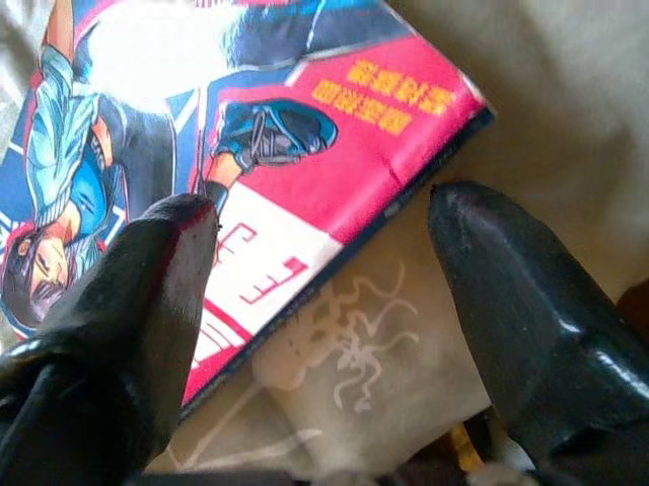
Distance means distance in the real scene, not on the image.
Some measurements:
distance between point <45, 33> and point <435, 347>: 19.7 cm
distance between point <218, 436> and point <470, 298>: 11.5 cm
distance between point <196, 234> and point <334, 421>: 8.7 cm
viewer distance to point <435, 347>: 12.5 cm
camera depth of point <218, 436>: 15.0 cm
